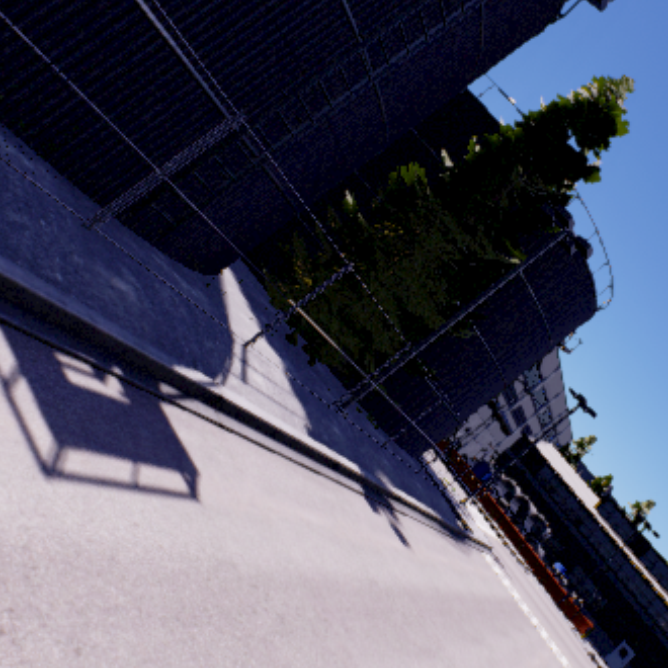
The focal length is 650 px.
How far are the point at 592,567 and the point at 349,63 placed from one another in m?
58.3

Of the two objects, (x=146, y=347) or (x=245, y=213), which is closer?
(x=146, y=347)

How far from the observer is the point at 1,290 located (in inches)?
283

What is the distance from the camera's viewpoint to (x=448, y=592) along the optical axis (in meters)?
16.8

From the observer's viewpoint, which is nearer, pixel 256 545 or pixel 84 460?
pixel 84 460

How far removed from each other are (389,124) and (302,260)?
350 inches

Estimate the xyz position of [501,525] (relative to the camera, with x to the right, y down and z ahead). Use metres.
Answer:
(14.73, 16.60, 54.99)

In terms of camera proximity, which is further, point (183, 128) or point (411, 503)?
point (411, 503)

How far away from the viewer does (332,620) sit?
8.73m

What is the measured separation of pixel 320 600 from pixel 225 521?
6.15 feet

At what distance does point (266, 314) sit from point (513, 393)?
46.0 meters

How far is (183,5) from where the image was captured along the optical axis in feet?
37.2

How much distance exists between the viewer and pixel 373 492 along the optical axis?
17056 millimetres

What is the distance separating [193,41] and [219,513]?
323 inches

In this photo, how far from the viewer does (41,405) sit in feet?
21.3

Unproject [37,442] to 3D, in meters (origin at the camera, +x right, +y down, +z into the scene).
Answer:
(-2.40, 0.90, 6.01)

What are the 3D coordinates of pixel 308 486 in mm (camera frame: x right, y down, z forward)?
(-356, 2820, 12362)

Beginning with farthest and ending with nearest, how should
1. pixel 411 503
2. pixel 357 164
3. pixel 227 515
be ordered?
pixel 411 503, pixel 357 164, pixel 227 515

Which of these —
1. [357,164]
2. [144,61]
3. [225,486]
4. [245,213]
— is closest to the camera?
[225,486]

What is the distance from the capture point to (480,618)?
1813cm

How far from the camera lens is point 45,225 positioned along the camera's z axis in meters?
10.1

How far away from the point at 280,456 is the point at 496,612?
1350 cm

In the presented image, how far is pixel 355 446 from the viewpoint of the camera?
67.5 ft
